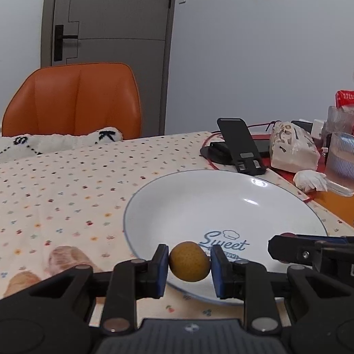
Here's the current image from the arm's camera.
distant one of the white plate at pixel (180, 202), the yellow-brown speckled fruit at pixel (189, 262) - the white plate
farther one between point (116, 51) and point (326, 132) - point (116, 51)
point (235, 272) z-depth - 108 mm
real distance the yellow-brown speckled fruit at pixel (189, 262) to point (295, 25) - 1032 mm
point (204, 264) distance from lens - 139 mm
